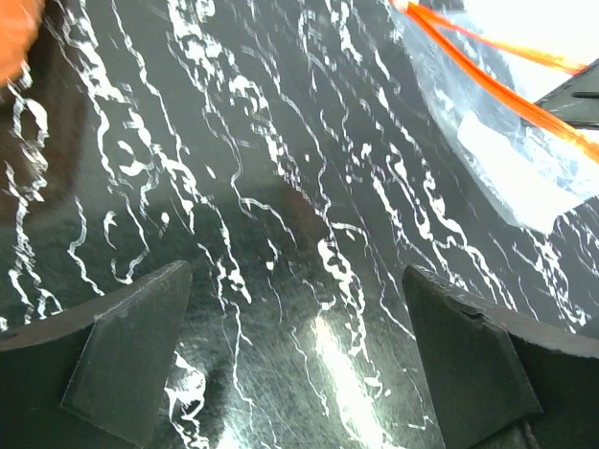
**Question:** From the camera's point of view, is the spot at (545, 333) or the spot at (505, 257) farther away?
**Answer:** spot at (505, 257)

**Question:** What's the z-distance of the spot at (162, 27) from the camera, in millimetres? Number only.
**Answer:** 372

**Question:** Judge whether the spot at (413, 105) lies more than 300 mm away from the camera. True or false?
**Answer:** true

